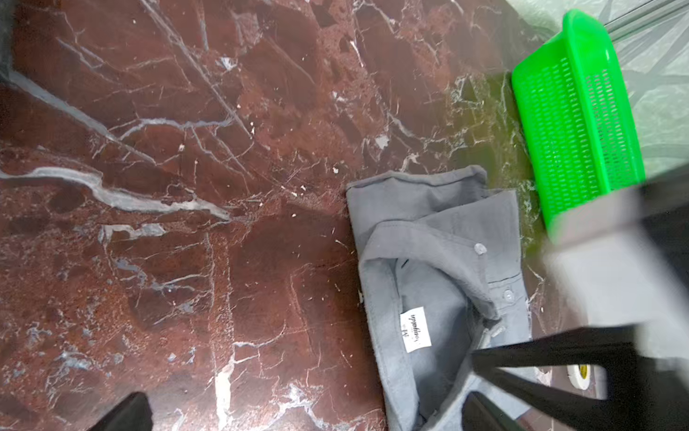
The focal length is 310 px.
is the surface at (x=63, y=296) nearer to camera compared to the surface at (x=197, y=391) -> Yes.
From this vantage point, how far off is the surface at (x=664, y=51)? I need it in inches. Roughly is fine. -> Around 28 inches.
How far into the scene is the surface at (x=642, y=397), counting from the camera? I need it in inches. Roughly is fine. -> Around 6 inches.
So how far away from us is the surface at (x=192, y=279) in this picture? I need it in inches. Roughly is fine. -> Around 8 inches.
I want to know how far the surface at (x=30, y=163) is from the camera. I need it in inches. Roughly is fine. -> Around 6 inches.
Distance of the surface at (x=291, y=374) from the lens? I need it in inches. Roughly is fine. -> Around 9 inches.
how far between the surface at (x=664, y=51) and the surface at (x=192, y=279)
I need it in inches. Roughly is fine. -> Around 37 inches.
